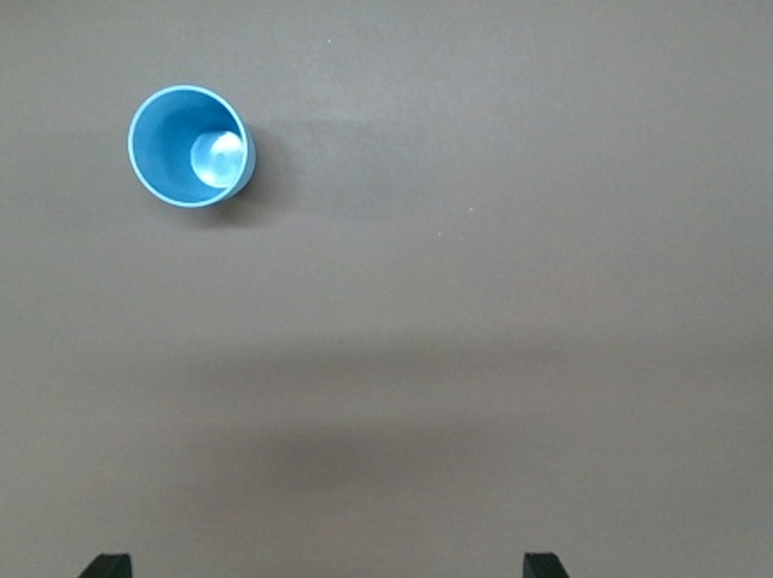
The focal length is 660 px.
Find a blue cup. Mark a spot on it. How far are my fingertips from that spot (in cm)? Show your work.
Where the fingertips would meet: pixel (330, 567), depth ≈ 16.4 cm
Blue cup: pixel (190, 144), depth ≈ 52.4 cm
Ahead = object depth − fingertip depth = 52.4 − 16.4 = 36.0 cm
Right of the fingertips ≈ -13.4 cm
Down from the fingertips ≈ -20.0 cm
Distance = √(ahead² + right² + down²) = √(36.0² + (-13.4)² + (-20.0)²) = 43.3 cm
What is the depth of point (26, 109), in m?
0.524
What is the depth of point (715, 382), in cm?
57.4
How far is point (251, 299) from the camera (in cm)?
55.4
